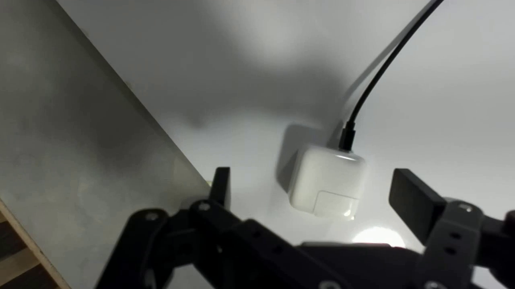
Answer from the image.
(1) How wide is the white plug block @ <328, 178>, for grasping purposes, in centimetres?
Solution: I'd say 4.7cm.
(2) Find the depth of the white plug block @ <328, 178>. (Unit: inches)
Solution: It's roughly 7.7in from the lens.
